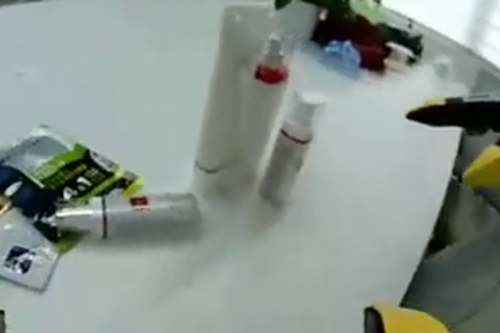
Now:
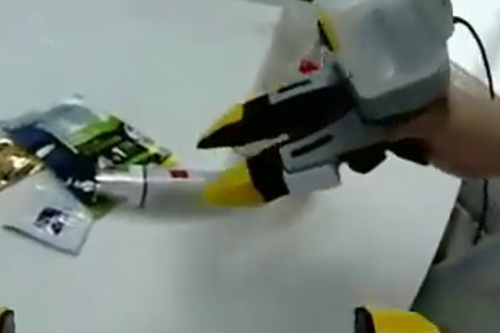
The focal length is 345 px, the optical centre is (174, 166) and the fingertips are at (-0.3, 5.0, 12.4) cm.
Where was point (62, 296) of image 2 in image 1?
[32, 332]
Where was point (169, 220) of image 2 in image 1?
[135, 247]
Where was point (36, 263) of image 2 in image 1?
[8, 302]
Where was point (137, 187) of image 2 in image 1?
[97, 219]
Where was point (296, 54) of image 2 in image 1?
[244, 62]
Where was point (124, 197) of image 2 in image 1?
[87, 230]
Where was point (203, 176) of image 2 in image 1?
[166, 200]
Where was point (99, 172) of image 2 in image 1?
[61, 208]
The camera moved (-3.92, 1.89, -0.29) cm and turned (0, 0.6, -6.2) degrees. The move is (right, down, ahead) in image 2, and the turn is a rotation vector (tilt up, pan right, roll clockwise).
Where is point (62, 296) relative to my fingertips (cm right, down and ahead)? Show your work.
Match in image 1: (32, 332)
Lens distortion: too large to triangulate
Depth by eye ~ 20.7 cm
Right of the camera ~ -7.4 cm
Down from the camera ~ 8.6 cm
Offset = (right, down, depth) - fingertips = (-7.4, 8.6, 20.7) - (-0.3, 5.0, 12.4) = (-7.1, 3.6, 8.3) cm
Between the fingers? no
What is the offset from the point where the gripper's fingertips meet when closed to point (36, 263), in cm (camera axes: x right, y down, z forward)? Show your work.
Match in image 1: (8, 302)
Lens distortion: too large to triangulate
Depth by eye ~ 22.1 cm
Right of the camera ~ -9.7 cm
Down from the camera ~ 6.9 cm
Offset = (right, down, depth) - fingertips = (-9.7, 6.9, 22.1) - (-0.3, 5.0, 12.4) = (-9.4, 1.9, 9.7) cm
Between the fingers? no
